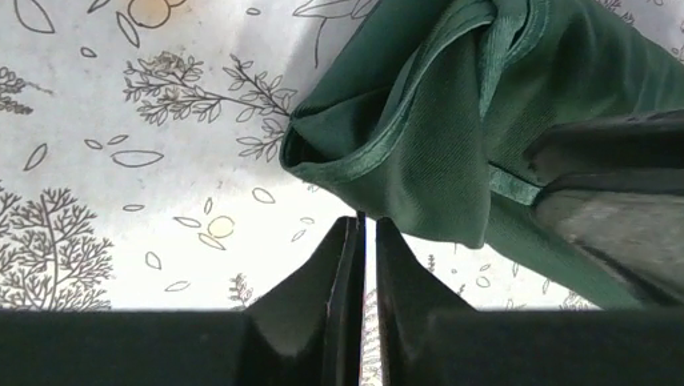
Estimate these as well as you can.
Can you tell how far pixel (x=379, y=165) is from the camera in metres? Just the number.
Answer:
0.143
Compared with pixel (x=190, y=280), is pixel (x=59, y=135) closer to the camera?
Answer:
yes
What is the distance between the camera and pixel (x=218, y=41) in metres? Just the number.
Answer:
0.131
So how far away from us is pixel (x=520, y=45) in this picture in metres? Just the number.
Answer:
0.142
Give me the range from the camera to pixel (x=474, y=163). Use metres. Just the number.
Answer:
0.149
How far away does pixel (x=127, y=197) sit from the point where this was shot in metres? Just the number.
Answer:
0.143
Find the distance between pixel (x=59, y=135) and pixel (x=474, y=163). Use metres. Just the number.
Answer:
0.099
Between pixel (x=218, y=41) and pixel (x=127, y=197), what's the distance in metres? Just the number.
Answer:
0.044
